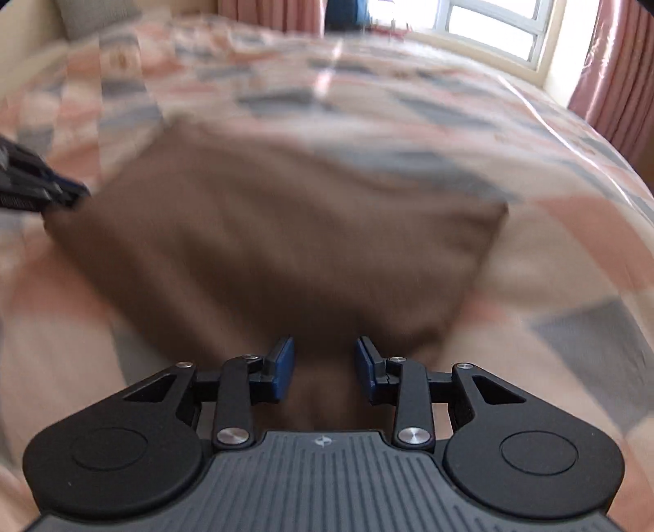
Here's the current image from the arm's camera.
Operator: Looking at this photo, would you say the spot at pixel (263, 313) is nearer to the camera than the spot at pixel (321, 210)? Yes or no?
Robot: Yes.
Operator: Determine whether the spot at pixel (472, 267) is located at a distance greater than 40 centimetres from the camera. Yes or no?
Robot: No.
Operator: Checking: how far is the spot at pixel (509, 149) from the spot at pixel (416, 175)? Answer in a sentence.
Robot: It comes to 19.4 centimetres.
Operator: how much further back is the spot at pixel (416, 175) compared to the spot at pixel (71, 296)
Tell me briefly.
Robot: Around 13.0 centimetres, I think.
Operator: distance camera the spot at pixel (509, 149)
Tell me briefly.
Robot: About 35.4 centimetres from the camera.
